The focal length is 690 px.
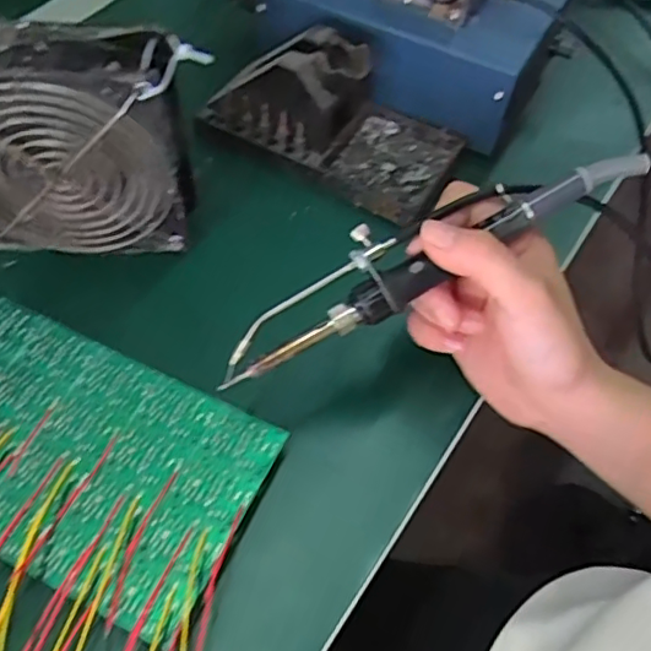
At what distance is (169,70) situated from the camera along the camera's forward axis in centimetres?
31.9

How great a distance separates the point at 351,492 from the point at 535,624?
15.3 centimetres

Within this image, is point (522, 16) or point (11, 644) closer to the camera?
point (11, 644)

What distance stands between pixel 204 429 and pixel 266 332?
57 millimetres

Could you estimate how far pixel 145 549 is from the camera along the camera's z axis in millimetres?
291

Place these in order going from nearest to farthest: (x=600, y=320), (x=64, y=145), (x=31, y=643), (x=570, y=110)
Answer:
(x=31, y=643) < (x=64, y=145) < (x=570, y=110) < (x=600, y=320)

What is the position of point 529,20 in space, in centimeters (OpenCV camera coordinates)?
(12.1, -18.2, 40.9)

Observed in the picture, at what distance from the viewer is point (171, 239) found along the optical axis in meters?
0.386

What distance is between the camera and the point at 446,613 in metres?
0.480

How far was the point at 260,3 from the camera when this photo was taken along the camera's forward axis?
44.3 cm

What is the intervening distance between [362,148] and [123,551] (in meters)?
0.281

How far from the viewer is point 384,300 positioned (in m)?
0.300

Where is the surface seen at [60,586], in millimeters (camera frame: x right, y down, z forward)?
(-109, 107, 281)

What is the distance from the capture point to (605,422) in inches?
12.60

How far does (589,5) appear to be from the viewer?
0.547 meters

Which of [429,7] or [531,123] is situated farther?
[531,123]

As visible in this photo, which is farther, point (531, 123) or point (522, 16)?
point (531, 123)

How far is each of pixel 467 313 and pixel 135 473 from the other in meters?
0.171

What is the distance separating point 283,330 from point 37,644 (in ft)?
0.525

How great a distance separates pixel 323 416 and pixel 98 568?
0.155 metres

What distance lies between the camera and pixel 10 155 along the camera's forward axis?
13.04 inches

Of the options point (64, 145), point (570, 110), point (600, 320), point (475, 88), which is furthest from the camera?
point (600, 320)

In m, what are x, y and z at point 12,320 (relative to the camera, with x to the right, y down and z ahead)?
(-0.161, -0.003, 0.349)
